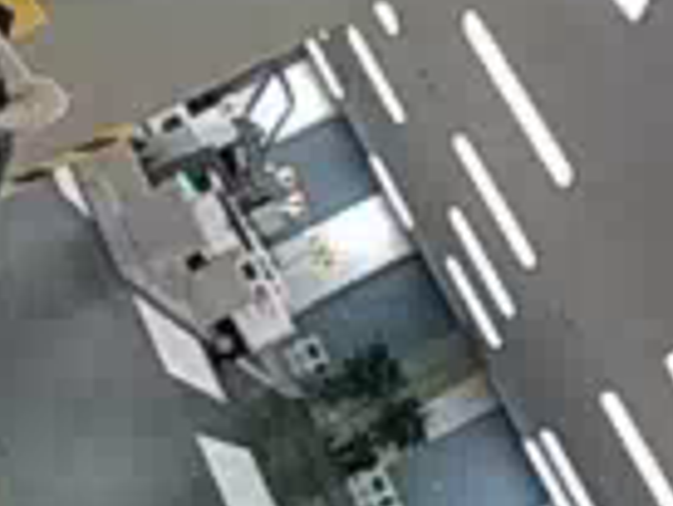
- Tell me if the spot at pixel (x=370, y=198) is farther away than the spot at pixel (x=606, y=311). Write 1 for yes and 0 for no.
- 1
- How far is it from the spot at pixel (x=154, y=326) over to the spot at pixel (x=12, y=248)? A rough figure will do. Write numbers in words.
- Two hundred fifty-one centimetres.
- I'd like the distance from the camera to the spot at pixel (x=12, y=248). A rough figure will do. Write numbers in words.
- Four hundred forty-eight centimetres.
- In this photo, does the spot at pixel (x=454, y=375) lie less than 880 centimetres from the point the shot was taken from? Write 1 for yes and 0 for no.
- 0
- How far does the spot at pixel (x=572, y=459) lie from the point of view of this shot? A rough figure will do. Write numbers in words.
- One thousand one hundred fifty-five centimetres.
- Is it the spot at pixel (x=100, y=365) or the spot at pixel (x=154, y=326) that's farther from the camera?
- The spot at pixel (x=154, y=326).
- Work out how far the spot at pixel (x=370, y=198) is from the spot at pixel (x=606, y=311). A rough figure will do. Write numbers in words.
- Eight hundred forty centimetres.
